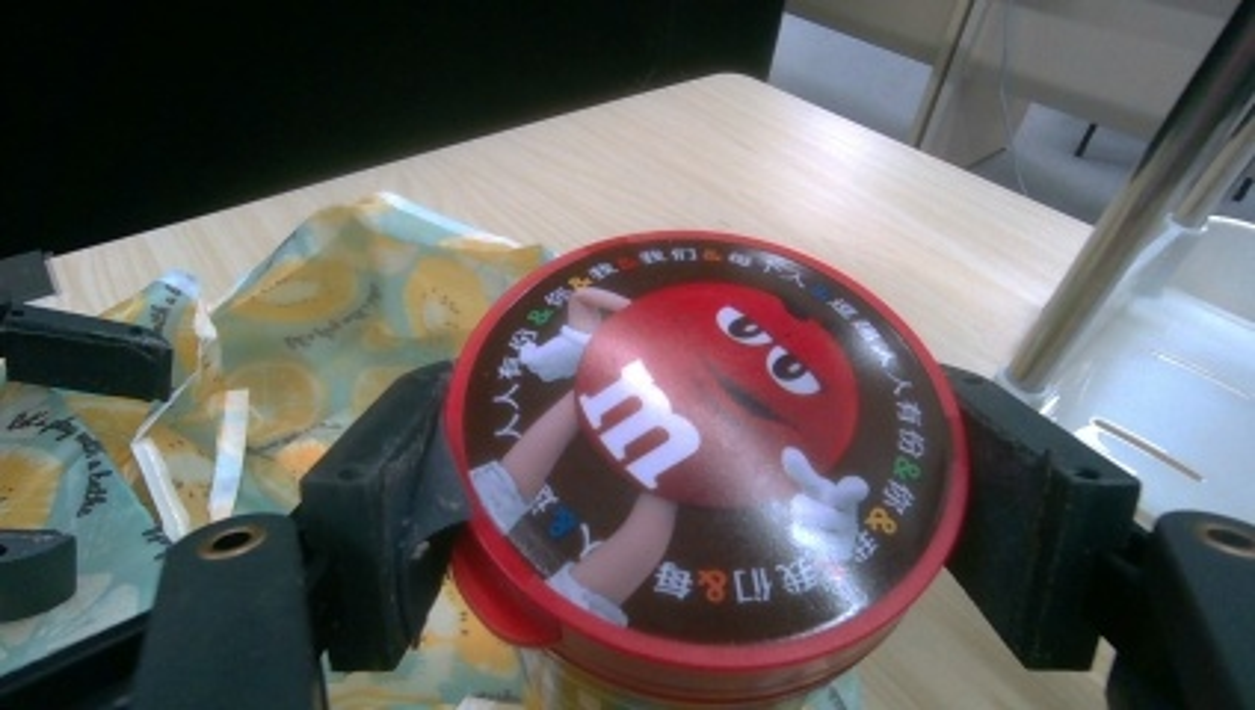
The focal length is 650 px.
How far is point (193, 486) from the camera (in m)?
0.193
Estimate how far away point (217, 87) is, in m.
0.739
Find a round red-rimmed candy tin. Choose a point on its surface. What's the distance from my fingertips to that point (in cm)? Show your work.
Where the fingertips would meet: at (677, 392), depth ≈ 11.2 cm
Round red-rimmed candy tin: at (708, 427), depth ≈ 7.9 cm
Ahead = object depth - fingertip depth = 7.9 - 11.2 = -3.3 cm
Right of the fingertips ≈ 0.1 cm
Down from the fingertips ≈ 0.2 cm
Distance = √(ahead² + right² + down²) = √((-3.3)² + 0.1² + 0.2²) = 3.3 cm
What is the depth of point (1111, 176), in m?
1.917
